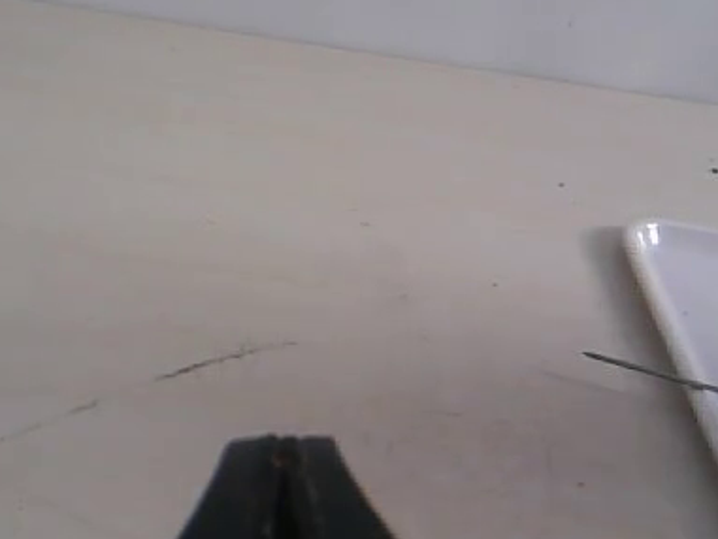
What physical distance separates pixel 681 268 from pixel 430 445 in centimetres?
22.0

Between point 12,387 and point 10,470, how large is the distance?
0.041 metres

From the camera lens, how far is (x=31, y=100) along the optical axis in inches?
20.32

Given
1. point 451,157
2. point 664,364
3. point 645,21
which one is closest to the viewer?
point 664,364

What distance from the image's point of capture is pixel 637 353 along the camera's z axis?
0.453 m

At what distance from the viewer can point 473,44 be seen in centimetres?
68.1

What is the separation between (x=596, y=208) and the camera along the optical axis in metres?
0.558

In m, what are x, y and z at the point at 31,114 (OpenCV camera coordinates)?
(-0.183, -0.087, 0.505)

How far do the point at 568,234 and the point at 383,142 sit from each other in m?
0.123

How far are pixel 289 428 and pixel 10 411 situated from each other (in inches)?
4.15

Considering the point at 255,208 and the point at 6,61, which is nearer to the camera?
the point at 255,208

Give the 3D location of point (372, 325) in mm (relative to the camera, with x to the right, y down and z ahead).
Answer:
(6, 25, 423)

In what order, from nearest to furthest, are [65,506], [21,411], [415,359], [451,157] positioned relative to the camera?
[65,506] → [21,411] → [415,359] → [451,157]

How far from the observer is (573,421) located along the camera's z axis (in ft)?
1.324

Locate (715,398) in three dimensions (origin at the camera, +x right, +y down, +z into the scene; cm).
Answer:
(15.6, 5.7, 43.2)

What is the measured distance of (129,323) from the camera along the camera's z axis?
38.6 cm

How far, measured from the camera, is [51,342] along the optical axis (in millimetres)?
368

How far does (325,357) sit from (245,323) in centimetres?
3.8

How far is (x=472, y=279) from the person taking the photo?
0.471 meters

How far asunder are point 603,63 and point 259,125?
286 mm

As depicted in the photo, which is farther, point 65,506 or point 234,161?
point 234,161

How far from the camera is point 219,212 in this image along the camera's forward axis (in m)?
0.468

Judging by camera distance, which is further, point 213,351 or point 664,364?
point 664,364
